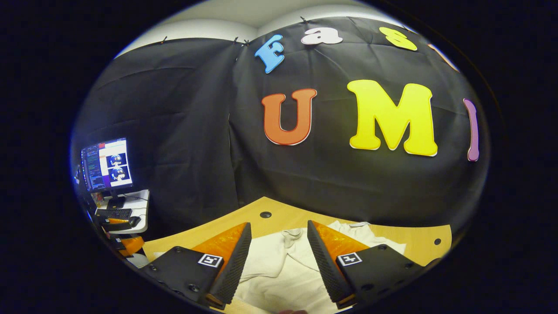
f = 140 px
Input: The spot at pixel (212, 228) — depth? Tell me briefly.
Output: Looks like 48.1 cm.
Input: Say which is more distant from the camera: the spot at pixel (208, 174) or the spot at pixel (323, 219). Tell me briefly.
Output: Looks like the spot at pixel (208, 174).
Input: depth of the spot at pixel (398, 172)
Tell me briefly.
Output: The camera is 38.1 cm from the spot at pixel (398, 172).
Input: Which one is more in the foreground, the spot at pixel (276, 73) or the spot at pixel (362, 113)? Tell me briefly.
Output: The spot at pixel (362, 113).
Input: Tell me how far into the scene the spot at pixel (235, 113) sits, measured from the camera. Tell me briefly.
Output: 83.7 cm.
